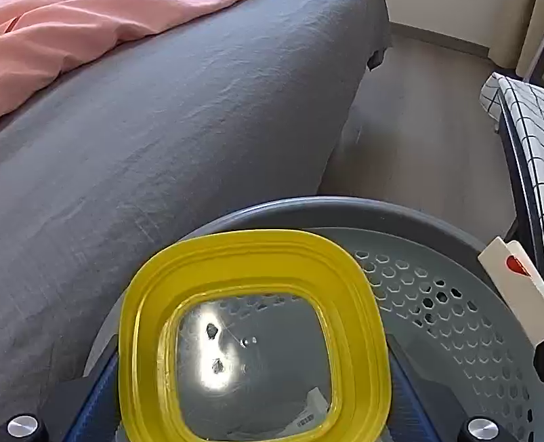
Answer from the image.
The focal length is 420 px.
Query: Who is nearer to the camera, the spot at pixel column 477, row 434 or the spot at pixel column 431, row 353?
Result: the spot at pixel column 477, row 434
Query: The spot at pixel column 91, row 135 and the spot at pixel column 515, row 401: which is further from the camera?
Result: the spot at pixel column 91, row 135
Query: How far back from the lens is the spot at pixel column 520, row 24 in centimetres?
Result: about 143.3 centimeters
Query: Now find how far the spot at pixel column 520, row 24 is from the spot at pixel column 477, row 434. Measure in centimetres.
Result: about 194.4 centimeters
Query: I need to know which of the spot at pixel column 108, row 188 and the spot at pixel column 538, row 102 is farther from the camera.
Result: the spot at pixel column 538, row 102
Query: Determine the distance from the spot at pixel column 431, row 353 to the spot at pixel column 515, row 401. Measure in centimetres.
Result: about 9.2 centimeters
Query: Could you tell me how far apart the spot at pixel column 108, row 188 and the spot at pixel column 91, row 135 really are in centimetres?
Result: about 5.9 centimeters
